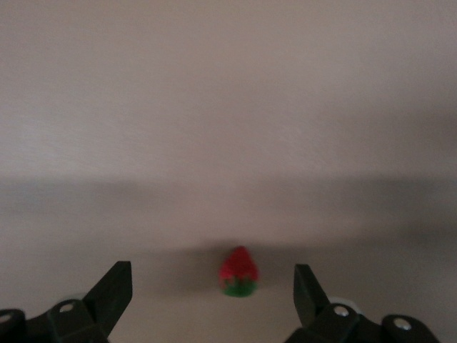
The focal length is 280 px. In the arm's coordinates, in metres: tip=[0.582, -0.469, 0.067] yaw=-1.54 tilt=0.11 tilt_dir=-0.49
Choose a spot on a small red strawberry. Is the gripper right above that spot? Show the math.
Small red strawberry: pixel (238, 273)
Where the gripper would land: (214, 248)
Gap right in the picture ~ 0.019 m
Gap up in the picture ~ -0.016 m
Picture right, in the arm's axes = (cos(yaw), sin(yaw)) = (cos(-1.54), sin(-1.54)) = (0.031, -1.000)
Picture up, in the arm's axes = (-sin(yaw), cos(yaw)) = (1.000, 0.031)
Move = gap right * picture right + gap up * picture up = 0.019 * (0.031, -1.000) + (-0.016) * (1.000, 0.031) = (-0.015, -0.019) m
New position = tip + move = (0.582, -0.469) + (-0.015, -0.019) = (0.567, -0.488) m
Distance to move = sqrt((-0.015)**2 + (-0.019)**2) = 0.024 m
Lined up (within 0.02 m)? 0.024 >= 0.02, so no
